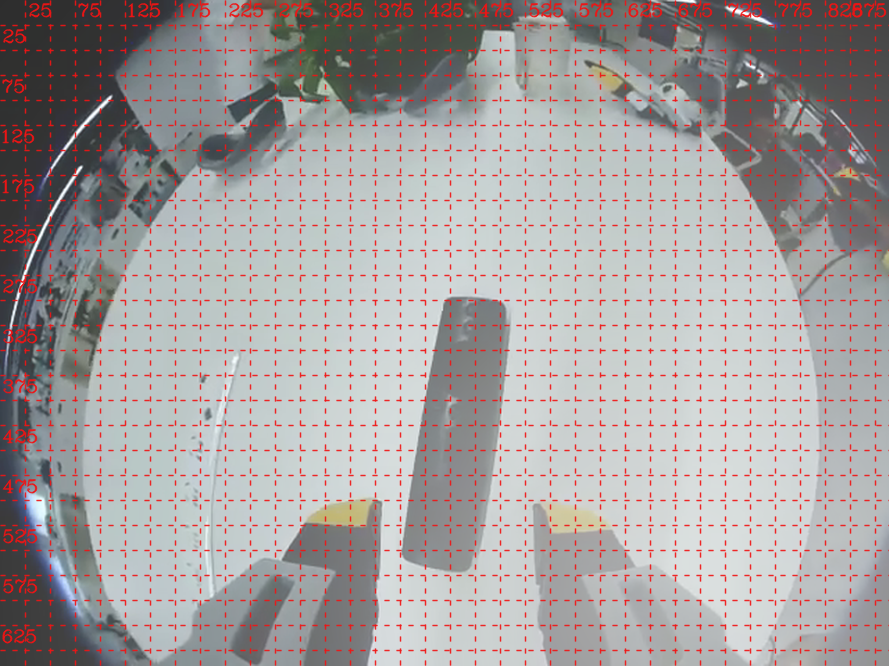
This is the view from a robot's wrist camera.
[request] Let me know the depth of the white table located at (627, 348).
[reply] 16.0 centimeters
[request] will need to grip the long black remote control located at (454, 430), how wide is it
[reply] 3.9 centimeters
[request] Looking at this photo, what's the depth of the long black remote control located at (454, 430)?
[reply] 14.2 centimeters
